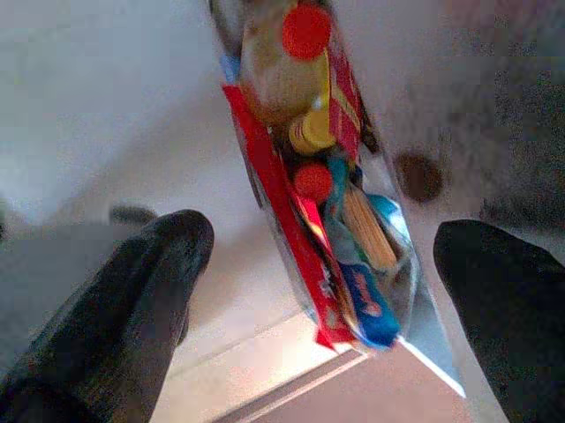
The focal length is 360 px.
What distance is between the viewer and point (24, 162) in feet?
1.754

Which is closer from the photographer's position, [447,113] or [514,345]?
[514,345]

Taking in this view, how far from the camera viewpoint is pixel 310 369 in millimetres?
713

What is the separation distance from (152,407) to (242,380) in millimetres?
685

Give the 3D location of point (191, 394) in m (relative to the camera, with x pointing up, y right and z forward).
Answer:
(-0.354, -0.173, 0.673)

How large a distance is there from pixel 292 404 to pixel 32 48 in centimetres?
75.7

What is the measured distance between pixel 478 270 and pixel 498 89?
0.041 m

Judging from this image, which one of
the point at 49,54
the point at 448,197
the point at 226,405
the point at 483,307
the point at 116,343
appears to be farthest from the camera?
the point at 226,405

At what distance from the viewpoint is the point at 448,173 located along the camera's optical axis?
102 millimetres

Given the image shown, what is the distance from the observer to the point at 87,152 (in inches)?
21.51

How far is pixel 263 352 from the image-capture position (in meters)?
0.683

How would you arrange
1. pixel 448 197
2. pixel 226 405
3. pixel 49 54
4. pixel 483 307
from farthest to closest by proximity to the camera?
pixel 226 405 → pixel 49 54 → pixel 448 197 → pixel 483 307

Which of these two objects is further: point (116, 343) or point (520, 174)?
point (520, 174)

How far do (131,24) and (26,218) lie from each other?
33.9cm

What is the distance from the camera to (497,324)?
7.4 centimetres

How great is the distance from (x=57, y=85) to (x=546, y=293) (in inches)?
24.64

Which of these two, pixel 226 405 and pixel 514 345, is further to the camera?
pixel 226 405

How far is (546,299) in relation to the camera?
0.062 m

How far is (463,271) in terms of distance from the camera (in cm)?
8.5

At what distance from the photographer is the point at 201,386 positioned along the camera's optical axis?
0.674m

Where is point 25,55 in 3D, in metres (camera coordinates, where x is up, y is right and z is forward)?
(0.217, -0.369, 0.512)

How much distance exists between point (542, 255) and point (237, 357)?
0.677m

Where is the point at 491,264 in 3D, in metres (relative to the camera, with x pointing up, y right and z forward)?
(-0.012, 0.044, 0.075)
